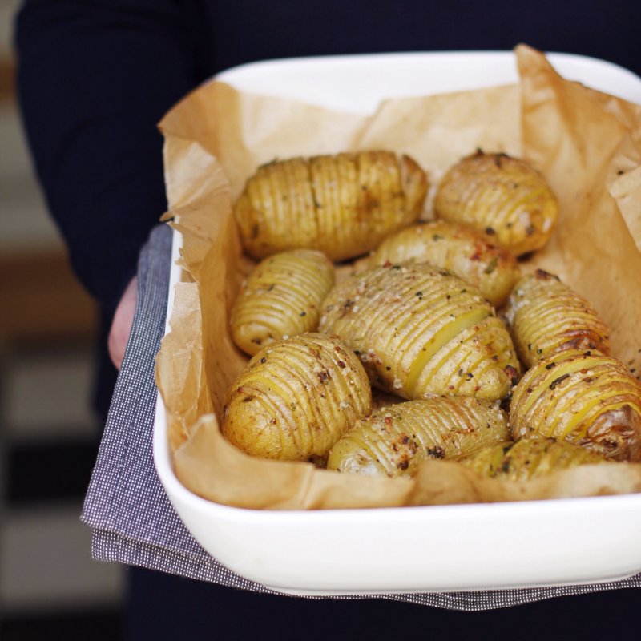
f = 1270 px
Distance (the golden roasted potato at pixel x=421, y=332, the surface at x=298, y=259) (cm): 9
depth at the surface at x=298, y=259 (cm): 61
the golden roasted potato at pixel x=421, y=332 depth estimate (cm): 54
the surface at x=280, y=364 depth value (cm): 52
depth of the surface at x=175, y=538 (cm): 52
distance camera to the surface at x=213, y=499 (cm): 46
